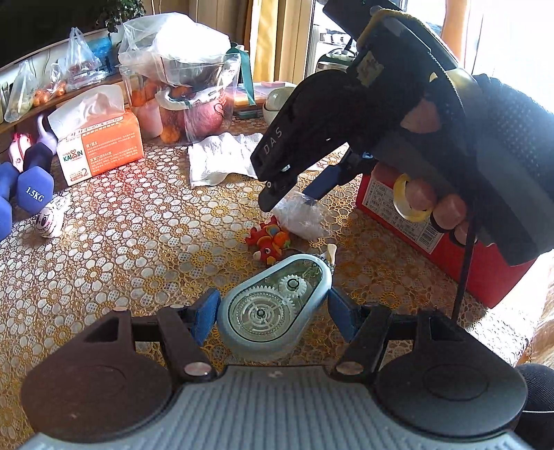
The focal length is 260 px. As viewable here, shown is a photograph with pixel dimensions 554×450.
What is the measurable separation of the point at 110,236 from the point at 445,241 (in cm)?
33.7

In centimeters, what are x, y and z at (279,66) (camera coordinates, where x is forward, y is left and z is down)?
(140.8, -3.2, -103.8)

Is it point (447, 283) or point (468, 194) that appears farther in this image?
point (447, 283)

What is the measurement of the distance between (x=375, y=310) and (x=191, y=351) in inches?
2.81

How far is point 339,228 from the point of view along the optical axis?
26.3cm

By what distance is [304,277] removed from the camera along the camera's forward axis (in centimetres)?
14.5

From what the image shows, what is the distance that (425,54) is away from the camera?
0.07m

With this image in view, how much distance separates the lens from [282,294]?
0.443 ft

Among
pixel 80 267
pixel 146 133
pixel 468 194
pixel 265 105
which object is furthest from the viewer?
pixel 265 105

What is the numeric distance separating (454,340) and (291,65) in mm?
1746

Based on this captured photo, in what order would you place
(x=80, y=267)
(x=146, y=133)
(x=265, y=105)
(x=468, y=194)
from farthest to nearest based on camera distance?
1. (x=265, y=105)
2. (x=146, y=133)
3. (x=80, y=267)
4. (x=468, y=194)

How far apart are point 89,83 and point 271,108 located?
1.32 m

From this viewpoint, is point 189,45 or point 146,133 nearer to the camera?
point 189,45

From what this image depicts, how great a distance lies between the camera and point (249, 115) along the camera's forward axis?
487 mm

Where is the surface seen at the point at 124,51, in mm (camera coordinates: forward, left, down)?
(255, 211, -253)

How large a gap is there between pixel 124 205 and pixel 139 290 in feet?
0.42

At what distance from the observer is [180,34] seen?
0.835 ft

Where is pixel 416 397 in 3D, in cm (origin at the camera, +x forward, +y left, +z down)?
(4.2, -3.2, 3.7)

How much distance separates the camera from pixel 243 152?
0.37 metres

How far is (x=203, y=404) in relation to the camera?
0.04 meters

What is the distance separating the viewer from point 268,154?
0.14 metres

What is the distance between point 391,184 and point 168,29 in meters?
0.33

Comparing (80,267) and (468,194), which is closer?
(468,194)
